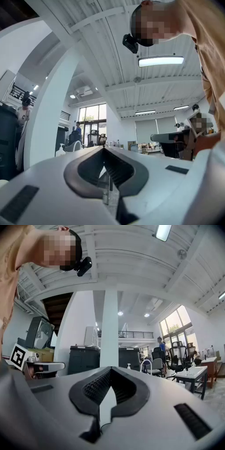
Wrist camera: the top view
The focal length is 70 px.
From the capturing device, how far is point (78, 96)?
19.847 feet

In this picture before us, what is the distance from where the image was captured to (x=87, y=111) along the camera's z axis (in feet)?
21.31

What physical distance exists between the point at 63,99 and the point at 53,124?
0.27m

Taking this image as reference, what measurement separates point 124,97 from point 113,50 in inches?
77.01

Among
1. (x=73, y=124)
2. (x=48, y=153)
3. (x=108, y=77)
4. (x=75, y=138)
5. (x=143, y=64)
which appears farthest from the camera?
(x=73, y=124)

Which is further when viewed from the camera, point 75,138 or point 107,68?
point 75,138

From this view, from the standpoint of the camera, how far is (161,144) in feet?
0.67

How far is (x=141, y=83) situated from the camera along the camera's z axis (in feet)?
6.70

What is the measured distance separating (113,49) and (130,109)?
302.3cm

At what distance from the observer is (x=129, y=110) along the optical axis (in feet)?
12.57

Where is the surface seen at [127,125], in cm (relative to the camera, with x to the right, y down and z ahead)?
(111.9, 100.0, 529.2)

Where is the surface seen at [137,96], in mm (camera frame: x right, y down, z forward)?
(1078, -685, 2963)

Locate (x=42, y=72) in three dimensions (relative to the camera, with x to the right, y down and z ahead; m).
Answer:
(-4.711, -2.823, 2.945)

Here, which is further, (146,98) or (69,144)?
(146,98)

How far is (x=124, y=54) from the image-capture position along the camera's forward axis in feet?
4.33

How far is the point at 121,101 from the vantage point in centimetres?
329.6

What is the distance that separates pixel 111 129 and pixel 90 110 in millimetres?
2809

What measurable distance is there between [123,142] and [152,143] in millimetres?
2237

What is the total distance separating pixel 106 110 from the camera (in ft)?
19.71

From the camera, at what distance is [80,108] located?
6763mm

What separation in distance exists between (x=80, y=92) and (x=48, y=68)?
3118 millimetres

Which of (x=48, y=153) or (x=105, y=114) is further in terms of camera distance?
(x=105, y=114)

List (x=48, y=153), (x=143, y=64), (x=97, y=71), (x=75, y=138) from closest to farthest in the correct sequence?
1. (x=48, y=153)
2. (x=143, y=64)
3. (x=97, y=71)
4. (x=75, y=138)
